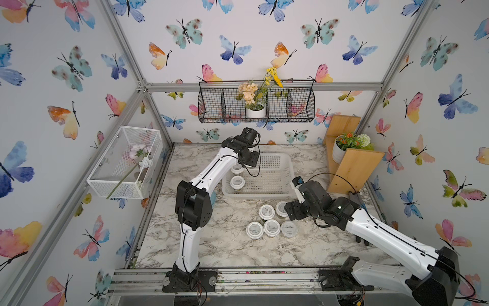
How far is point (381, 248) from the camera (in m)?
0.48
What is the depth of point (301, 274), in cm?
77.6
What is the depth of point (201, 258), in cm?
81.7
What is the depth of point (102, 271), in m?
0.72
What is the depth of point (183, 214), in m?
0.56
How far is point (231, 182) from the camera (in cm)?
95.5
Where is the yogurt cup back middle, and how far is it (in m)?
(266, 212), 0.871 m
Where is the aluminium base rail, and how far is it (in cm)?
(252, 282), 76.3 cm
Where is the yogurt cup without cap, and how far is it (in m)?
(289, 229), 0.838 m
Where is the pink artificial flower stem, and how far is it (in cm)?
(140, 154), 76.6 cm
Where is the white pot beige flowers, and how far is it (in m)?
(254, 95), 0.838 m
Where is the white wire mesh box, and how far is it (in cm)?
(131, 162), 75.0 cm
